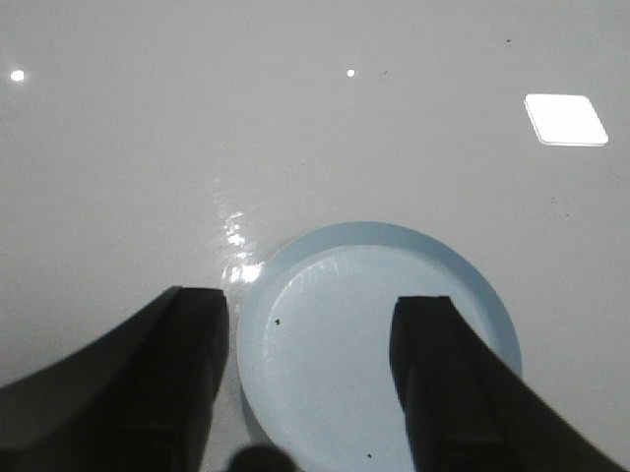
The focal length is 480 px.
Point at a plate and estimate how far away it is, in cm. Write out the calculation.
Position in the image: (313, 324)
Endpoints: (267, 434), (460, 255)
Span in the image = sqrt((460 - 267)**2 + (434 - 255)**2) = 263 px
Actual span ~ 18.7 cm
Depth = focal length * actual span / span in the image = 480 * 18.7 / 263 = 34.1 cm
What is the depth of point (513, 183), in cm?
43.4
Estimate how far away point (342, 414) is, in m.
0.307
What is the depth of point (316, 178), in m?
0.427
